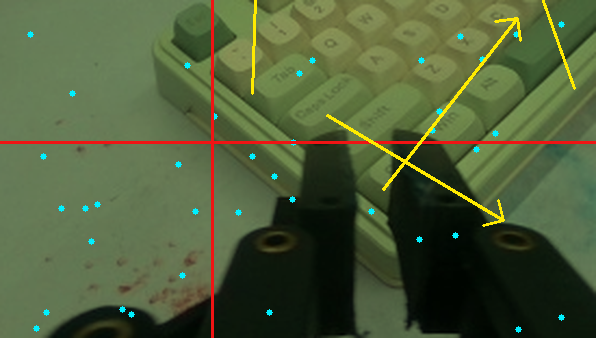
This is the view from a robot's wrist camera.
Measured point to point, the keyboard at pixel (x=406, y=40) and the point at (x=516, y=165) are 6.1 centimeters apart.
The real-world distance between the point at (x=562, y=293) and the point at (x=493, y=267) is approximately 1.0 centimeters.
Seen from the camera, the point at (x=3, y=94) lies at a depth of 25.0 centimeters.
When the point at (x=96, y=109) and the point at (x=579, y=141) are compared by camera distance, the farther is the point at (x=96, y=109).
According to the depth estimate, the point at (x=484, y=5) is 18.6 centimeters from the camera.
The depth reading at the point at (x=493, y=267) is 6.8 centimeters.
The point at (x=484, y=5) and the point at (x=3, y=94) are 23.0 centimeters apart.
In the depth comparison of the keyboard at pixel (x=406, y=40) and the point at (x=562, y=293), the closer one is the point at (x=562, y=293).
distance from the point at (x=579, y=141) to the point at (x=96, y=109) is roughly 21.0 centimeters
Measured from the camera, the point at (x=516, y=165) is 15.9 centimeters away.
